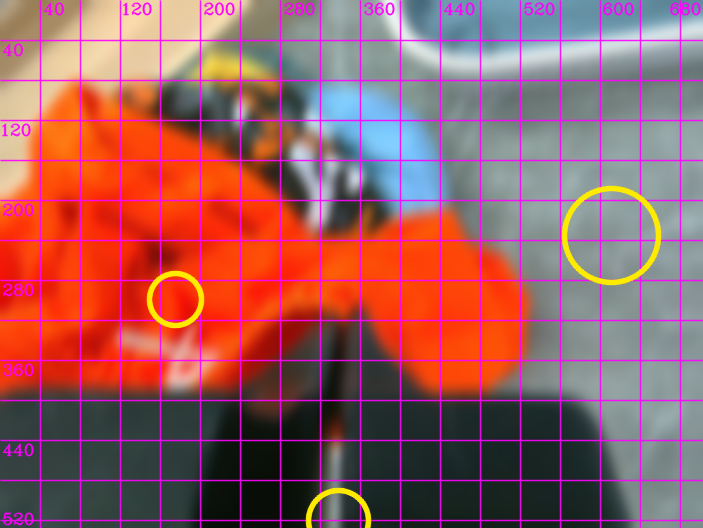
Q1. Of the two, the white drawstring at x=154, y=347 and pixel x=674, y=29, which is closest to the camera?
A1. The white drawstring at x=154, y=347

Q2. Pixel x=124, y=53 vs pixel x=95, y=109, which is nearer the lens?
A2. Pixel x=95, y=109

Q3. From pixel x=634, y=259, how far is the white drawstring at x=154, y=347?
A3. Approximately 13.8 inches

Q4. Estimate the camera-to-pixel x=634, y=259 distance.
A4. Approximately 13.4 inches

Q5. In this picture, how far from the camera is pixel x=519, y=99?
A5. Approximately 15.1 inches

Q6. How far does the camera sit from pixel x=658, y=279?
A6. Approximately 13.2 inches

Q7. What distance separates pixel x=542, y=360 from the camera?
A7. Approximately 13.5 inches

